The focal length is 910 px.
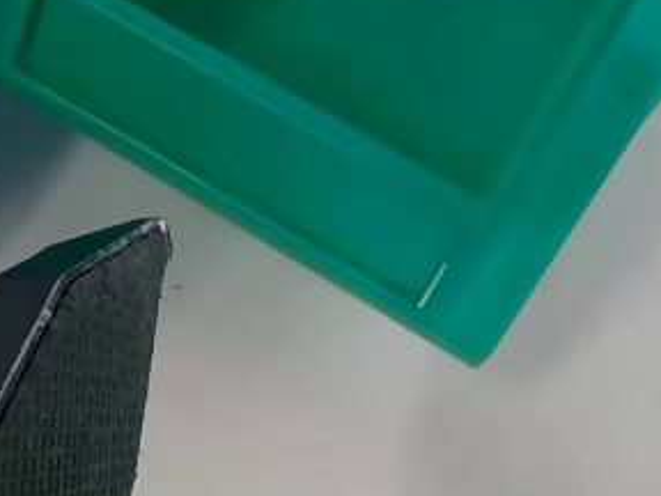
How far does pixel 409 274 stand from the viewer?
0.168 meters

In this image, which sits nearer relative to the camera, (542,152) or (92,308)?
(92,308)

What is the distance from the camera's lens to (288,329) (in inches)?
7.73

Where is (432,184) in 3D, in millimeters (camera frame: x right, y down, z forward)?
(18, -11, 161)

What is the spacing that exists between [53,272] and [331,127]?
0.095 m

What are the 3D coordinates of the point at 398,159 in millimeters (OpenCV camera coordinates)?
(12, -16, 164)

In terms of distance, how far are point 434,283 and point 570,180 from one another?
3.1 centimetres

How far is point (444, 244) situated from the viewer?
16.4 cm

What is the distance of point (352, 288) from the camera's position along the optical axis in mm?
170

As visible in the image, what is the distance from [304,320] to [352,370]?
15mm

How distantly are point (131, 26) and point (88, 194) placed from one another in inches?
1.80

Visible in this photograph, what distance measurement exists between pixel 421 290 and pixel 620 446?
0.063 m

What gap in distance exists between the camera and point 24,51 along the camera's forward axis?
0.179 meters

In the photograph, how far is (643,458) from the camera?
195 mm

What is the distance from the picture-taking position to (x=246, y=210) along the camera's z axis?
6.85 inches

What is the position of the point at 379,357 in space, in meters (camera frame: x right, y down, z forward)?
(0.011, 0.023, 0.197)

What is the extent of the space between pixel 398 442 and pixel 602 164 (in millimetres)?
74

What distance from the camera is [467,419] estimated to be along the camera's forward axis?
0.640 feet

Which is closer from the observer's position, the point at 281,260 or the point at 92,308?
the point at 92,308

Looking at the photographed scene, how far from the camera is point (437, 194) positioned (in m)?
0.162
